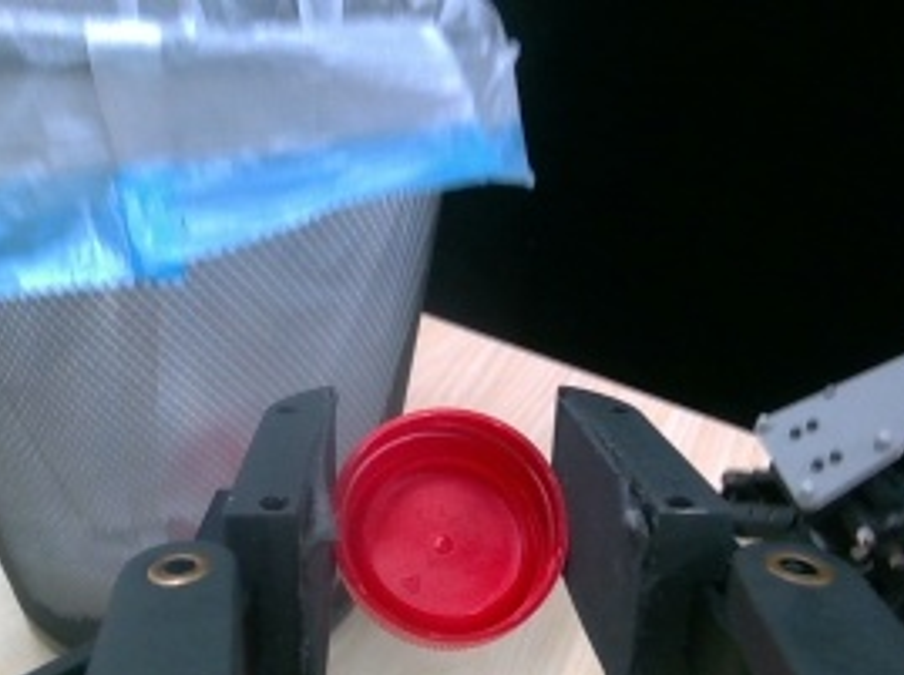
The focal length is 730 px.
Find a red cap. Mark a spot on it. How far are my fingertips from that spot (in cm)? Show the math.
Where the fingertips would meet: pixel (442, 445), depth ≈ 11.2 cm
Red cap: pixel (445, 525), depth ≈ 9.7 cm
Ahead = object depth − fingertip depth = 9.7 − 11.2 = -1.5 cm
Right of the fingertips ≈ -0.1 cm
Down from the fingertips ≈ 1.0 cm
Distance = √(ahead² + right² + down²) = √((-1.5)² + (-0.1)² + 1.0²) = 1.8 cm
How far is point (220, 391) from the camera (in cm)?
22.9
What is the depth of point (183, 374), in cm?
22.0
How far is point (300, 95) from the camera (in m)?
0.17
